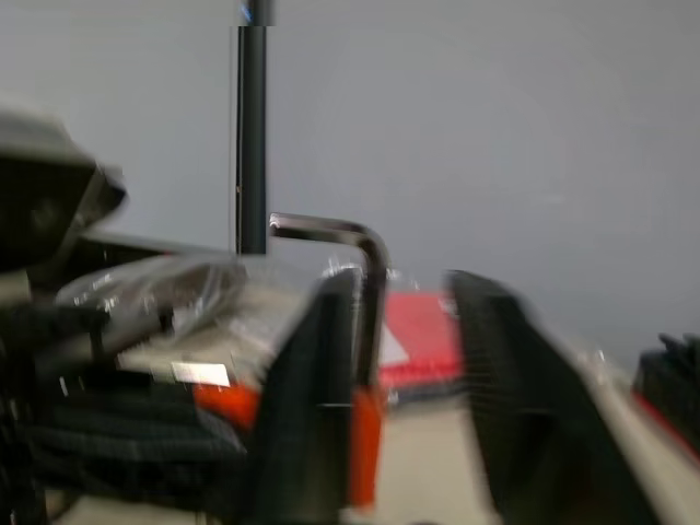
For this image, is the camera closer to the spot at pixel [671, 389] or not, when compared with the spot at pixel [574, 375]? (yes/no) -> no
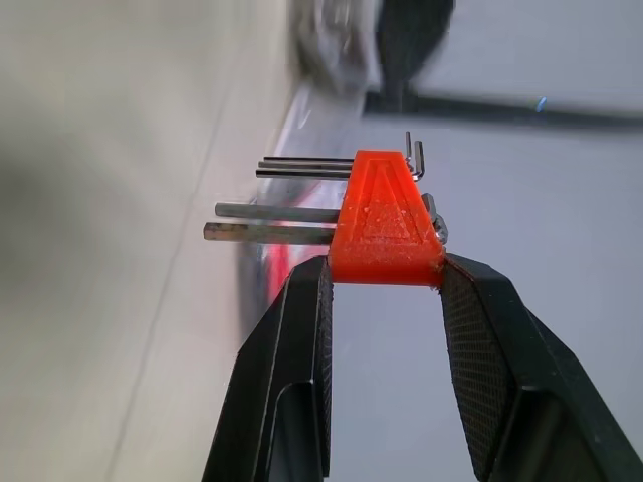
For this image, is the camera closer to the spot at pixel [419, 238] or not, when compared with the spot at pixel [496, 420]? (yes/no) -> no
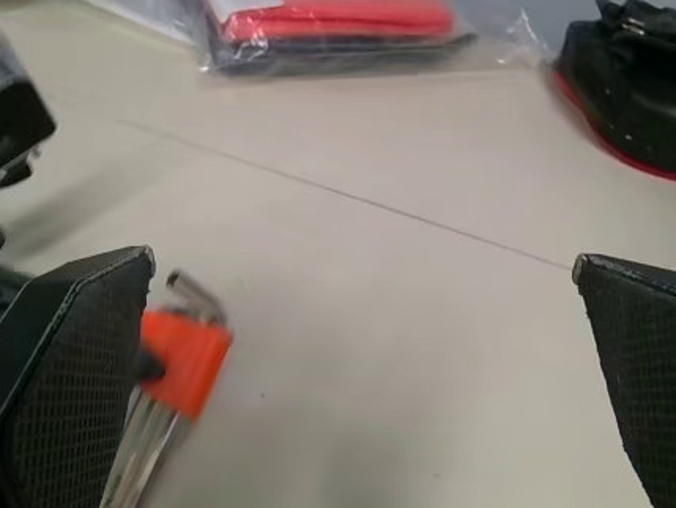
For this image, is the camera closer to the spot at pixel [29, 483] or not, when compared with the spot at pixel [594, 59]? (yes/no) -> yes
